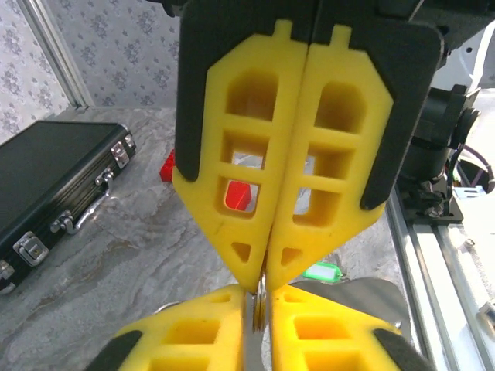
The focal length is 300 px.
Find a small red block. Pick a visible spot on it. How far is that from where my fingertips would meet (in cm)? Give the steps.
Where the fingertips would meet: pixel (255, 300), depth ≈ 9.3 cm
Small red block: pixel (166, 165), depth ≈ 49.9 cm
Forward = object depth - fingertip depth = 49.9 - 9.3 = 40.6 cm
Right of the fingertips ≈ -14.0 cm
Down from the fingertips ≈ -7.0 cm
Straight-line distance = √(forward² + right² + down²) = √(40.6² + (-14.0)² + (-7.0)²) = 43.5 cm
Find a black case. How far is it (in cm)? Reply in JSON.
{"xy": [54, 185], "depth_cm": 40.6}
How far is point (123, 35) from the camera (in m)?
0.70
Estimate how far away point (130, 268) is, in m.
0.38
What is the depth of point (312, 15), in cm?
5.9
